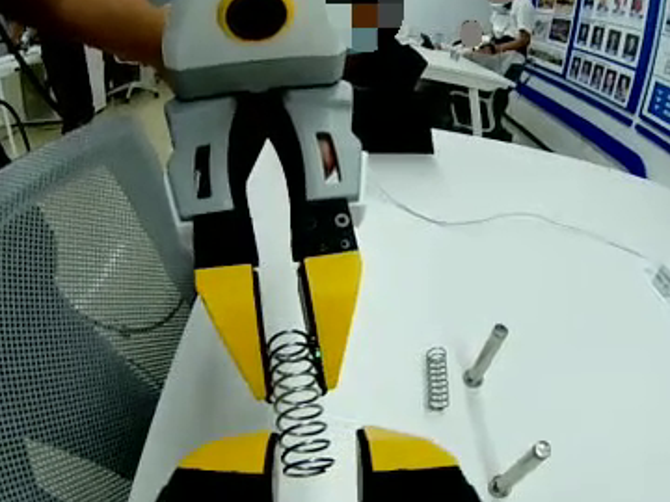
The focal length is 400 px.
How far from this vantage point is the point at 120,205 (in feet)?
0.95

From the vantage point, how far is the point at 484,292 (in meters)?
0.37

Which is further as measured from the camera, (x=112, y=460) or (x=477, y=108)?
(x=477, y=108)

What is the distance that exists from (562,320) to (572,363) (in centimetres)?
6.0

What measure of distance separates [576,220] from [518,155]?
0.898ft

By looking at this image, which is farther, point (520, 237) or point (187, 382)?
point (520, 237)

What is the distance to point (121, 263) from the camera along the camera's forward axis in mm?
289

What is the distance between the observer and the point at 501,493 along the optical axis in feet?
0.66

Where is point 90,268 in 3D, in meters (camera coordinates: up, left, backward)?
(-0.014, 0.184, -0.255)

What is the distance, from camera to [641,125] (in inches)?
82.29

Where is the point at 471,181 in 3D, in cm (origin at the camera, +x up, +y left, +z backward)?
(11.3, -22.3, -60.5)

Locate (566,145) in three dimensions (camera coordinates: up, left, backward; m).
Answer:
(0.979, -2.194, -3.141)

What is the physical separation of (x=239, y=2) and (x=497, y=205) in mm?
510

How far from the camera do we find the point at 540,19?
333.6 centimetres

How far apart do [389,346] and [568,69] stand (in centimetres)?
390.4

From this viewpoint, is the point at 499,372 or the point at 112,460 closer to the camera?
the point at 112,460

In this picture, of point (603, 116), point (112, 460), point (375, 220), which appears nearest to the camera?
point (112, 460)

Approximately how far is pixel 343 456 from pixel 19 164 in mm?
288

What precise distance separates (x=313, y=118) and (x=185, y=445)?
0.21 meters

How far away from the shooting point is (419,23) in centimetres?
391.3

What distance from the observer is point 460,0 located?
372.5cm

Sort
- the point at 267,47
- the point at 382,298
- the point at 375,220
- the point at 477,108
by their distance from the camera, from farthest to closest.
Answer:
the point at 477,108, the point at 375,220, the point at 382,298, the point at 267,47

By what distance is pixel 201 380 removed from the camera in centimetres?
25.6
